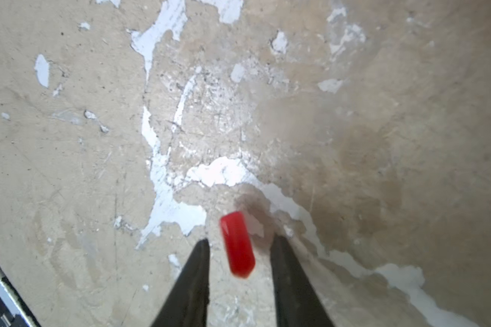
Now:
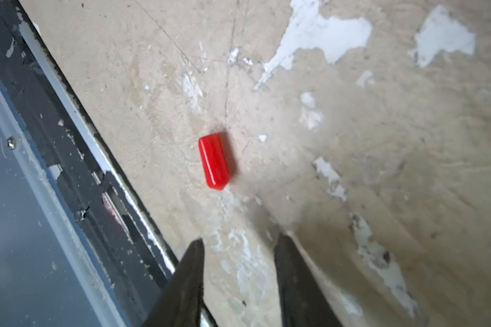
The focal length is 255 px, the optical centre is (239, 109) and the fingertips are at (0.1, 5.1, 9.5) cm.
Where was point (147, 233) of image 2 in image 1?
out of view
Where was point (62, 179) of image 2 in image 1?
out of view
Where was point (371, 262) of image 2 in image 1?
out of view
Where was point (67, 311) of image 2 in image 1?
out of view
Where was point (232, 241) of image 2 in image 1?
out of view
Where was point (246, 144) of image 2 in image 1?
[134, 292]
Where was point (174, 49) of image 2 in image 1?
[70, 210]
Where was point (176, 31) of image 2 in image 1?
[71, 196]
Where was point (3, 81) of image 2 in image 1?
out of view
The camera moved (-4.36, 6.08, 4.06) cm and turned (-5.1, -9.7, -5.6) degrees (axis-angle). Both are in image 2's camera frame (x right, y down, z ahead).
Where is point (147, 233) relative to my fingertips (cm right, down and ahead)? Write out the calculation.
In image 1: out of view, so can't triangulate
Depth by eye ≈ 15.1 cm
Right of the camera ≈ -5.4 cm
Down from the camera ≈ 6.9 cm
Offset = (right, down, depth) − fingertips = (-5.4, 6.9, 15.1) − (0.1, 5.1, 9.5) = (-5.5, 1.8, 5.6) cm
Between the fingers? no
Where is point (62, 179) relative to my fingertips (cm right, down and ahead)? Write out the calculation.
In image 1: out of view, so can't triangulate
Depth by eye ≈ 18.6 cm
Right of the camera ≈ -12.9 cm
Down from the camera ≈ 4.8 cm
Offset = (right, down, depth) − fingertips = (-12.9, 4.8, 18.6) − (0.1, 5.1, 9.5) = (-13.0, -0.3, 9.1) cm
Between the fingers? no
